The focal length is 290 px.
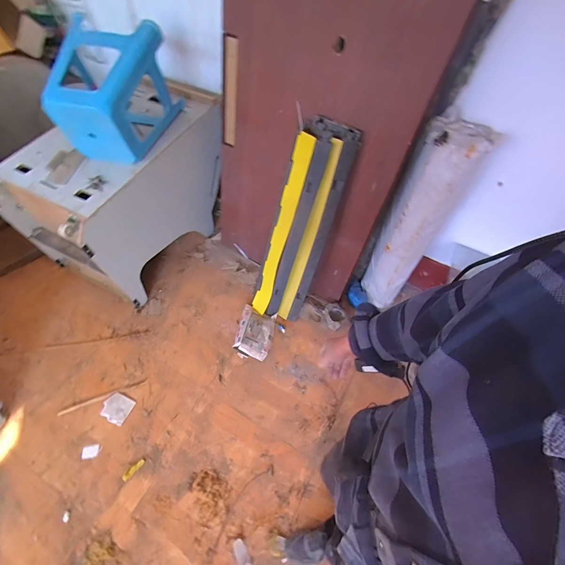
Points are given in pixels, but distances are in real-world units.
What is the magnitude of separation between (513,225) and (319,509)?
1537 mm

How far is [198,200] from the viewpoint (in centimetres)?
172.9

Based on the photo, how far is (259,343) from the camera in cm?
148.3

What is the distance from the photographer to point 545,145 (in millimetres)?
1062

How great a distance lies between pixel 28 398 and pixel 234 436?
946 millimetres

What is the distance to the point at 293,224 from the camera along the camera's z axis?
51.84 inches

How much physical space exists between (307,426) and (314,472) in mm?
180

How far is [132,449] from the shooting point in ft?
3.98

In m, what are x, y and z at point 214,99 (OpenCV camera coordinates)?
(-0.340, -0.907, 1.448)

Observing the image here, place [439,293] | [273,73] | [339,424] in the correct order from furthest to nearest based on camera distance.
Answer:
[339,424] > [273,73] > [439,293]

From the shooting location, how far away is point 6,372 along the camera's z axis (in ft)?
4.41

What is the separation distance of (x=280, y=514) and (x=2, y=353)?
146.7cm

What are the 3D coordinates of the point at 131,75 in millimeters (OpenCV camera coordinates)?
(-591, -811, 1144)

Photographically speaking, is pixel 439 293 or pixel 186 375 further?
pixel 186 375

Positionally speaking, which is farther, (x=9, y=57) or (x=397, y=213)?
(x=9, y=57)

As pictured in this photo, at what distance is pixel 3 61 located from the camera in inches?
66.34

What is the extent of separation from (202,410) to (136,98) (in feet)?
5.04

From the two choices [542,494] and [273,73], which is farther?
[273,73]

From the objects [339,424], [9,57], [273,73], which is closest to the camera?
[273,73]

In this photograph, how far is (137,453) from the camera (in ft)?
3.96

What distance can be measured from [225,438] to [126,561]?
0.49 metres

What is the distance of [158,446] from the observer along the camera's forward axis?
48.24 inches

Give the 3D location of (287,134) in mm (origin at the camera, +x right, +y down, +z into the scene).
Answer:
(23, -700, 1376)
